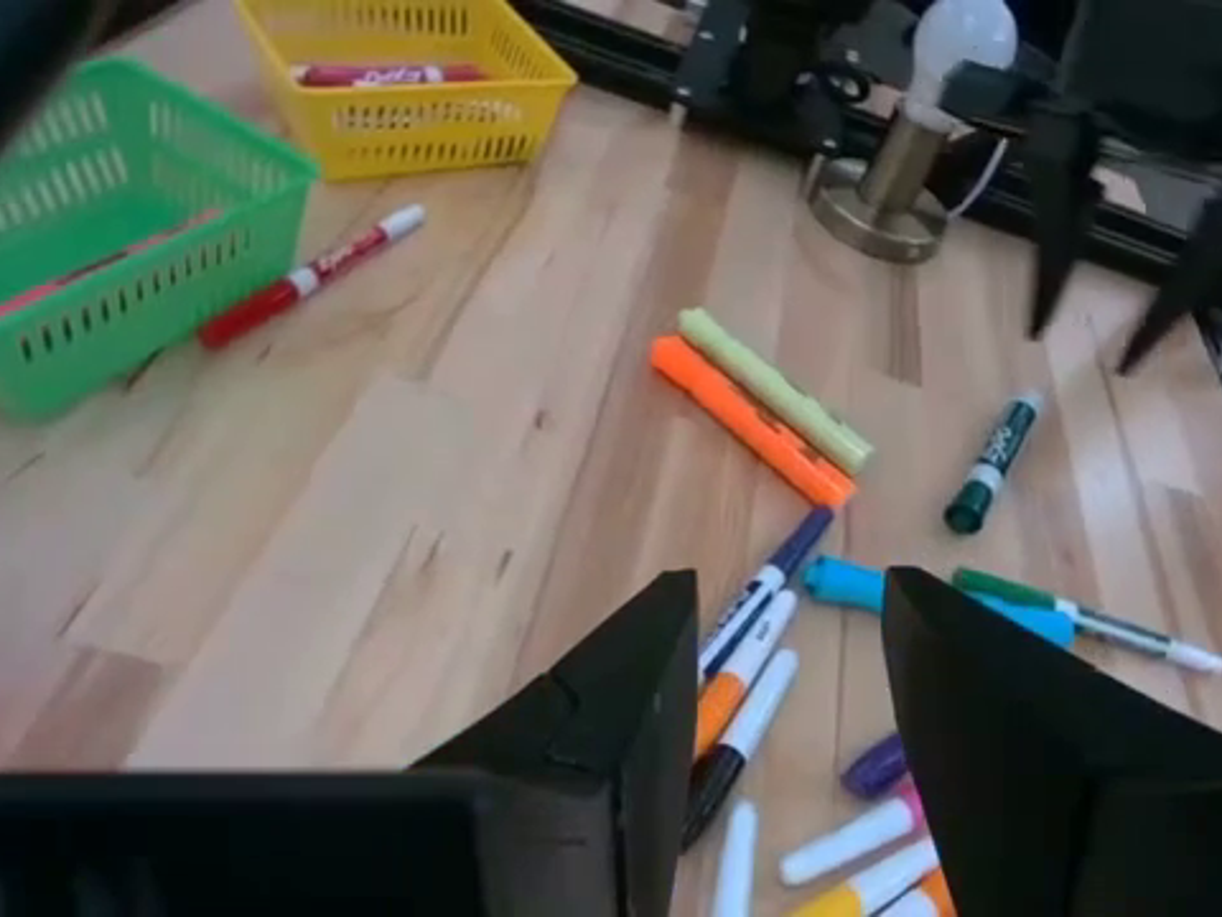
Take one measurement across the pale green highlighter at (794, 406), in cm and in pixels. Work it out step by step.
Actual size: about 12.1 cm
Edge pixels: (679, 312), (865, 464)
Size in the image = sqrt((865 - 679)^2 + (464 - 312)^2) = 240 px
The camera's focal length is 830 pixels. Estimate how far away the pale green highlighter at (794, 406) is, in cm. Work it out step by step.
Distance from the camera = focal length * actual size / size in the image = 830 * 12.1 / 240 = 41.8 cm
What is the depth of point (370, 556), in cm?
30.3
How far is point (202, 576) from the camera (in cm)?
27.9
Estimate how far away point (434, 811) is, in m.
0.04
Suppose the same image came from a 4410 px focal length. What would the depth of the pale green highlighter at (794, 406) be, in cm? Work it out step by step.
Distance from the camera = focal length * actual size / size in the image = 4410 * 12.1 / 240 = 222.3 cm
